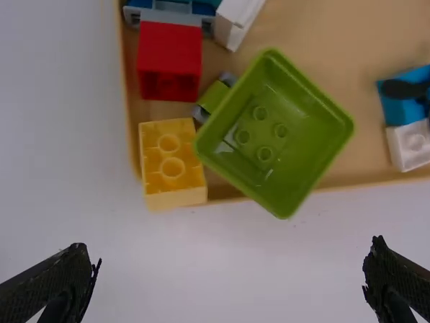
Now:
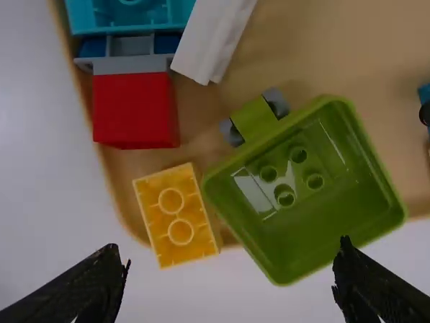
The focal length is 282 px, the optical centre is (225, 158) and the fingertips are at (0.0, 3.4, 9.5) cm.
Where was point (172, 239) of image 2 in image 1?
[163, 174]
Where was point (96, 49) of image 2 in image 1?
[143, 3]
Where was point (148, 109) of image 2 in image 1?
[184, 51]
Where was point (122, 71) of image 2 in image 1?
[165, 21]
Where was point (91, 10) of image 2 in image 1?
out of view
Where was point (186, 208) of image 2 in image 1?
[181, 152]
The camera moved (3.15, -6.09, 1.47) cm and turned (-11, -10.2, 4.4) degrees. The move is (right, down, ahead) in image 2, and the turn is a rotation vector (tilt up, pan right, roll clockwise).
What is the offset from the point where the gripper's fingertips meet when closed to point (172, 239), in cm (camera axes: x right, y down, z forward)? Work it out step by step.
In image 1: (163, 174)
Lens distortion: small
With the camera's turn undone = (163, 174) rotated by (11, 10.2, -4.4) degrees = (213, 123)
Parallax in y = 123 - 239 = -116 px
Pixels from centre = 123 - 158 = -35 px
Depth = (focal length * move down - pixels from centre * move ahead) / parallax = (282 * (-6.09) - (-35) * 1.47) / (-116) = (-1717.38 - (-51.45)) / (-116) = -1665.93 / (-116) = 14.4 cm
Right of the camera = (x - centre x) * depth / focal length = (172 - 225) * 14.4 / 282 = -2.7 cm
Down from the camera = (y - centre y) * depth / focal length = (239 - 158) * 14.4 / 282 = 4.1 cm
From the fingertips = (right, down, depth) - fingertips = (-2.7, 4.1, 14.4) - (0.0, 3.4, 9.5) = (-2.7, 0.7, 4.9) cm
Between the fingers? no
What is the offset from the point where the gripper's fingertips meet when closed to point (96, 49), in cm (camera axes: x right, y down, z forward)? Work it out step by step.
In image 1: (143, 3)
Lens distortion: small
With the camera's turn undone = (143, 3) rotated by (11, 10.2, -4.4) degrees = (173, -62)
Parallax in y = -62 - 49 = -111 px
Pixels from centre = -62 - 158 = -220 px
Depth = (focal length * move down - pixels from centre * move ahead) / parallax = (282 * (-6.09) - (-220) * 1.47) / (-111) = (-1717.38 - (-323.4)) / (-111) = -1393.98 / (-111) = 12.6 cm
Right of the camera = (x - centre x) * depth / focal length = (96 - 225) * 12.6 / 282 = -5.8 cm
Down from the camera = (y - centre y) * depth / focal length = (49 - 158) * 12.6 / 282 = -4.9 cm
From the fingertips = (right, down, depth) - fingertips = (-5.8, -4.9, 12.6) - (0.0, 3.4, 9.5) = (-5.8, -8.3, 3.1) cm
Between the fingers? no
